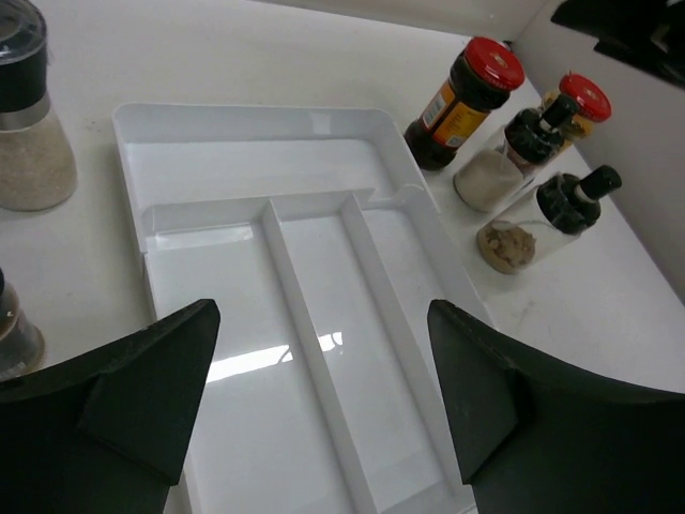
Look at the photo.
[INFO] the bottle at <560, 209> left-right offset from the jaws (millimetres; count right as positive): 212
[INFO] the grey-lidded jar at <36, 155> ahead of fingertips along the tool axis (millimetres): 141
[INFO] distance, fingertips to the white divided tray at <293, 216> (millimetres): 235
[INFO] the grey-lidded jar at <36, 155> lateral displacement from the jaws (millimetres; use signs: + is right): -188
